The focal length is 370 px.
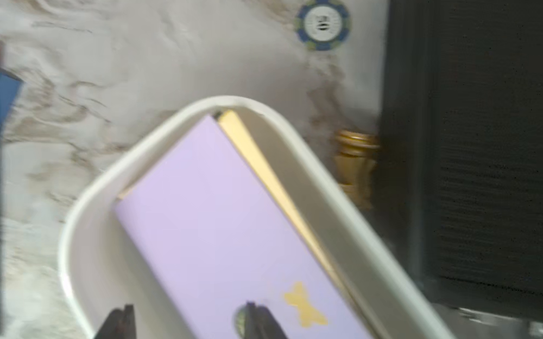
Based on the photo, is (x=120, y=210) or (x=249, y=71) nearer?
(x=120, y=210)

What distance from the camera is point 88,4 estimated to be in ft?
0.88

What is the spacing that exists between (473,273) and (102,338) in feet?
0.68

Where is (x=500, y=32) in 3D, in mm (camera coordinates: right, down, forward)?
(126, -75, 234)

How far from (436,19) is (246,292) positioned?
0.18 meters

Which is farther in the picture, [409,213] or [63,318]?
[63,318]

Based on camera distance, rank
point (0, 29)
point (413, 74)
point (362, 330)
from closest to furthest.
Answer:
point (362, 330) < point (413, 74) < point (0, 29)

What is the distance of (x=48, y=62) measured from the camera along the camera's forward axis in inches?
10.36

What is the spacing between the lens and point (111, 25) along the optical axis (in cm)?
26.9

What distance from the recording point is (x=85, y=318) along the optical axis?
0.20 metres

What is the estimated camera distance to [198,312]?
0.758 ft

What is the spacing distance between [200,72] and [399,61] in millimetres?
138

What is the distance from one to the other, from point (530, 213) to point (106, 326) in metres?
0.23

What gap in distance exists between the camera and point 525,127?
234 mm

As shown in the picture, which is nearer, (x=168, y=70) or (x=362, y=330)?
(x=362, y=330)

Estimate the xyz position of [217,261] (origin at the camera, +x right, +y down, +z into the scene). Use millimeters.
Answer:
(-34, 50, 224)

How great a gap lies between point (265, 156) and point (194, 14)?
5.21 inches

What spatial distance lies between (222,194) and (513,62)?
177 millimetres

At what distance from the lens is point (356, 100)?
289 mm

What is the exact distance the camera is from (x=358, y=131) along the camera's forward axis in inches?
11.36

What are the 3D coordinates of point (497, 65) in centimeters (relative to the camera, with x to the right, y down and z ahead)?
(12.3, -5.7, 23.3)

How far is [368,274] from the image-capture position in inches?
8.99

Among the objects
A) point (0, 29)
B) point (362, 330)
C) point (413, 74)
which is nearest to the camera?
point (362, 330)
